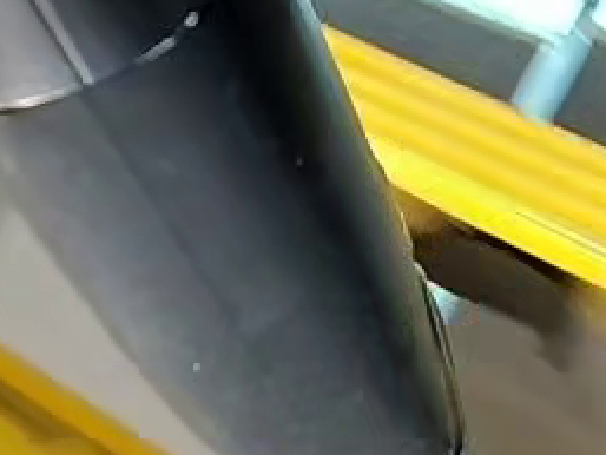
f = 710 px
Now find how far the point at (293, 140) is from the point at (239, 159). Measure in mm. Answer: Around 6 millimetres
quick q: the point at (293, 140) under 140 millimetres from the cam? Answer yes or no. Answer: Yes
How far into the scene is the point at (284, 36), counting from the camera (mm)? Answer: Around 63 millimetres
How much distance separates the camera from the point at (239, 159) (mm)? Answer: Around 64 millimetres
How far off is the point at (288, 272) from whoever took this picture (mm)? Answer: Around 71 millimetres
Work out how far the point at (189, 347) is from the camera's viewpoint. Measure in mm. Answer: Around 76 millimetres
What's the distance to the point at (41, 220) from the camera position (mm)? Answer: Around 68 millimetres
I need the actual distance from the point at (284, 36) to the point at (288, 272), not the on-screen one. Measure in mm. Answer: Around 23 millimetres
